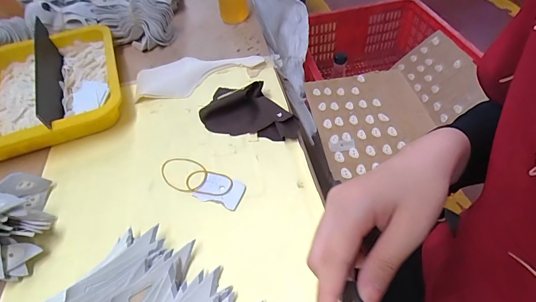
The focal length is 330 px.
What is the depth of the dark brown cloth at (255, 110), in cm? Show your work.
Opposite edges: (199, 111), (299, 124)
True span ≈ 13.6 cm
Span in the image = √((299 - 199)² + (124 - 111)²) = 101 px
Depth = focal length × true span / span in the image = 330 × 13.6 / 101 = 44.4 cm
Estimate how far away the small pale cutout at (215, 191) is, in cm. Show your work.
Opposite edges: (193, 192), (237, 207)
True span ≈ 5.2 cm
Span in the image = √((237 - 193)² + (207 - 192)²) = 46 px
Depth = focal length × true span / span in the image = 330 × 5.2 / 46 = 37.3 cm
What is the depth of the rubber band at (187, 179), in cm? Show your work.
Opposite edges: (160, 172), (208, 172)
True span ≈ 5.6 cm
Span in the image = 208 - 160 = 48 px
Depth = focal length × true span / span in the image = 330 × 5.6 / 48 = 38.5 cm
